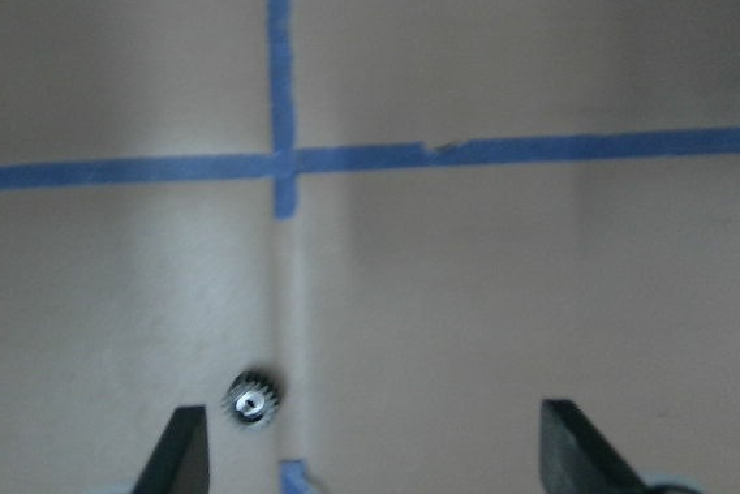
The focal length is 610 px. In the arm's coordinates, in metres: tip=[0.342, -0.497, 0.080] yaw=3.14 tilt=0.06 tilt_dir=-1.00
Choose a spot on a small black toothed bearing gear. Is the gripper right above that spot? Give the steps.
Small black toothed bearing gear: pixel (252, 399)
Spot straight below the gripper: (363, 332)
Gap right in the picture ≈ -0.047 m
Gap up in the picture ≈ -0.028 m
Picture right, in the arm's axes = (cos(yaw), sin(yaw)) = (cos(3.14), sin(3.14)) = (-1.000, 0.002)
Picture up, in the arm's axes = (-sin(yaw), cos(yaw)) = (-0.002, -1.000)
Move = gap right * picture right + gap up * picture up = -0.047 * (-1.000, 0.002) + (-0.028) * (-0.002, -1.000) = (0.047, 0.028) m
Target = tip + move = (0.342, -0.497) + (0.047, 0.028) = (0.389, -0.469) m
Distance to move = sqrt(0.047^2 + 0.028^2) = 0.055 m
Lined up (within 0.02 m)? 0.055 >= 0.02, so no
